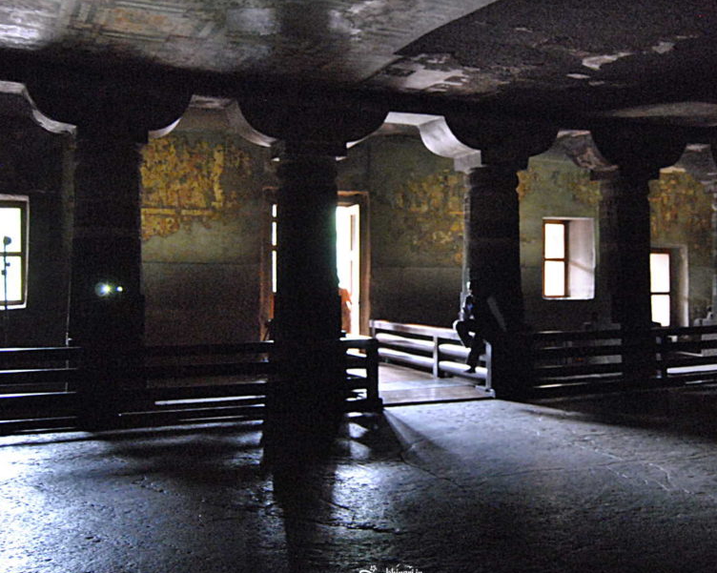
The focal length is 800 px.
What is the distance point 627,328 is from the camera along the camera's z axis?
9.93m

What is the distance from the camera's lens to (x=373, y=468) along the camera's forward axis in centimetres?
564

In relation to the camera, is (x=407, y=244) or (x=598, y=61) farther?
(x=407, y=244)

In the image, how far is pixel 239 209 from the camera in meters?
11.3

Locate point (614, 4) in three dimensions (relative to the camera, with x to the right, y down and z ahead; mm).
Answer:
(1823, -2009, 5553)

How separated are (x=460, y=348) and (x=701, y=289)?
23.1ft

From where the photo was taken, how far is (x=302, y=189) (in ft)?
26.9

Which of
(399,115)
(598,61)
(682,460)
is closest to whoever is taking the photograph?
(682,460)

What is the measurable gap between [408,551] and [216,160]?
810cm

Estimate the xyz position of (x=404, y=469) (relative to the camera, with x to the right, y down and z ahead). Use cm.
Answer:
(33, 128, 562)

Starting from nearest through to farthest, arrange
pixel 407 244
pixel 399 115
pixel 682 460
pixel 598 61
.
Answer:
pixel 682 460, pixel 598 61, pixel 399 115, pixel 407 244

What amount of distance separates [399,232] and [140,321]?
5.63 m

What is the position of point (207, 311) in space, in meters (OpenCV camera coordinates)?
(-2.08, 0.34, 11.15)

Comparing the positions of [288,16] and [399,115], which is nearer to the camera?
[288,16]

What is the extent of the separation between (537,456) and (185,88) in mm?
4617

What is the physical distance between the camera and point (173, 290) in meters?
11.0

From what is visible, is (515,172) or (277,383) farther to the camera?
(515,172)

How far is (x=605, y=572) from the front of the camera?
374cm

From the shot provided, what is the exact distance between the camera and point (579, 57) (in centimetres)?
697

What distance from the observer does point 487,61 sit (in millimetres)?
7072

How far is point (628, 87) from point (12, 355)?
6.36 meters

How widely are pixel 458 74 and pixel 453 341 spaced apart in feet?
11.8

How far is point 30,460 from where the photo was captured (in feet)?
19.3
